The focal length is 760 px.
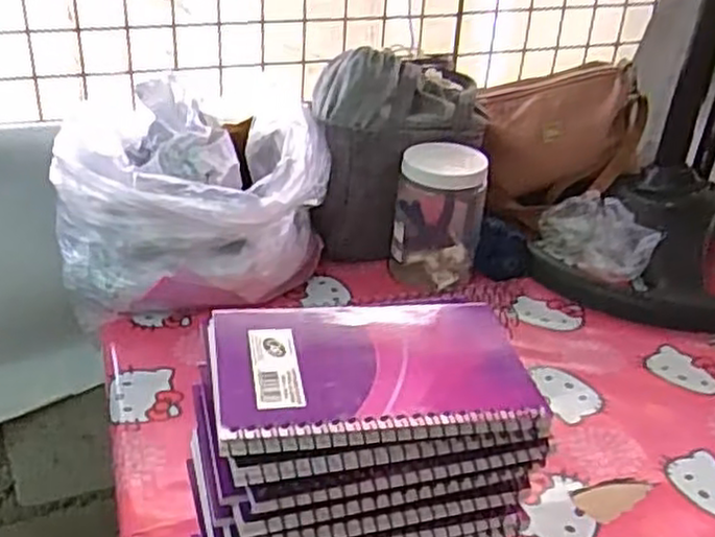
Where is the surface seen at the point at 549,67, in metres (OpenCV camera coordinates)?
(0.282, -0.296, 1.135)

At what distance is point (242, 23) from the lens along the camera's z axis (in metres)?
0.954

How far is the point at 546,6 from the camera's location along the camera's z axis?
3.572 feet

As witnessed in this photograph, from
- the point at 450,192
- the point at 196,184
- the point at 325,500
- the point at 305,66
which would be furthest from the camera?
the point at 305,66

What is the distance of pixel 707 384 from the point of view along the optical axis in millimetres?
793

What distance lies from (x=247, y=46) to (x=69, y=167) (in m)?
0.295

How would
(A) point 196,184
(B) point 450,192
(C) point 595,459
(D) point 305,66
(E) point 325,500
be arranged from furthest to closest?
(D) point 305,66 → (B) point 450,192 → (A) point 196,184 → (C) point 595,459 → (E) point 325,500

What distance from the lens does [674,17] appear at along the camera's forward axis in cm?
107.7

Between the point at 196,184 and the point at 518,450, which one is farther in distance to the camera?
the point at 196,184

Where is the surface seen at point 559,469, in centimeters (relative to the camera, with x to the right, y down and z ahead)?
(17.6, 17.5, 67.0)

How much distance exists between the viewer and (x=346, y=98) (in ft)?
2.878

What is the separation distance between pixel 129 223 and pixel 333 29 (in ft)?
1.301

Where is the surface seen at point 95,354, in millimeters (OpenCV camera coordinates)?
(-350, 115, 1003)

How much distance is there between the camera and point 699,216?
983 mm

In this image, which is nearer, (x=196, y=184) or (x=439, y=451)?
(x=439, y=451)

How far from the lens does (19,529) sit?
1.106 meters

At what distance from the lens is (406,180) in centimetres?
87.6

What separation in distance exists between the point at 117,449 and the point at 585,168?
2.281ft

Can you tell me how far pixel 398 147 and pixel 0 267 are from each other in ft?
1.673

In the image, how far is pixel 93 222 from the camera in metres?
0.814

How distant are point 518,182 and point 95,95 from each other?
1.836 feet

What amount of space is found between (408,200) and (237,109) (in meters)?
0.252

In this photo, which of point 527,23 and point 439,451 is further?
point 527,23
